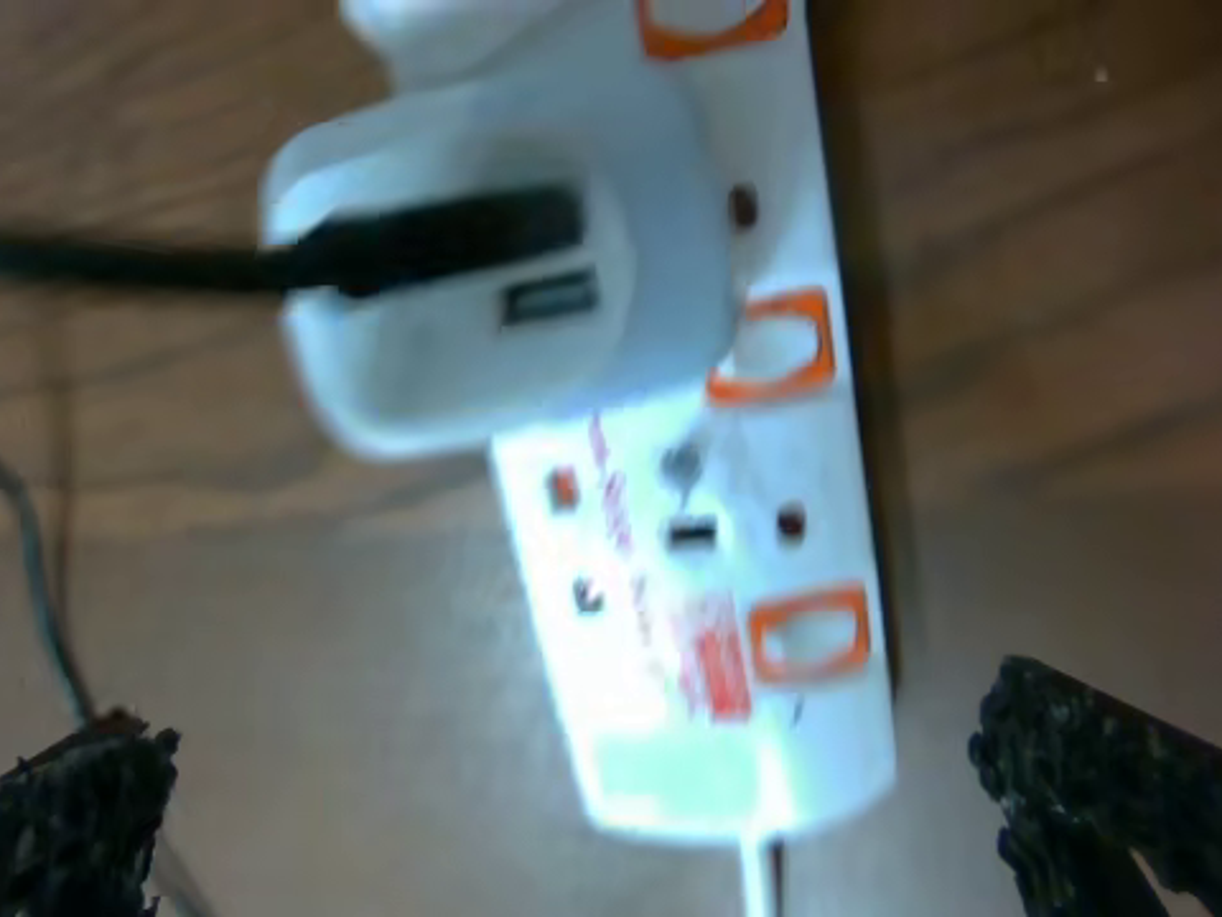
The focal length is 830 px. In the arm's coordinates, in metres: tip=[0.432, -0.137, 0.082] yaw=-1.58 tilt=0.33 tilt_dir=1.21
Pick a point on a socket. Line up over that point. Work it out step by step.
Socket: pixel (709, 533)
Going straight down, the gripper lands at: (640, 543)
Offset right in the image ≈ 0.013 m
Offset up in the image ≈ 0.003 m
Image right, in the arm's axes = (cos(yaw), sin(yaw)) = (cos(-1.58), sin(-1.58)) = (-0.009, -1.000)
Image up, in the arm's axes = (-sin(yaw), cos(yaw)) = (1.000, -0.009)
Move = offset right · image right + offset up · image up = 0.013 · (-0.009, -1.000) + 0.003 · (1.000, -0.009) = (0.003, -0.013) m
Target = tip + move = (0.432, -0.137) + (0.003, -0.013) = (0.435, -0.150) m
Distance to move = √(0.003² + (-0.013)²) = 0.013 m
Lined up already (within 0.02 m)? 0.013 < 0.02, so yes
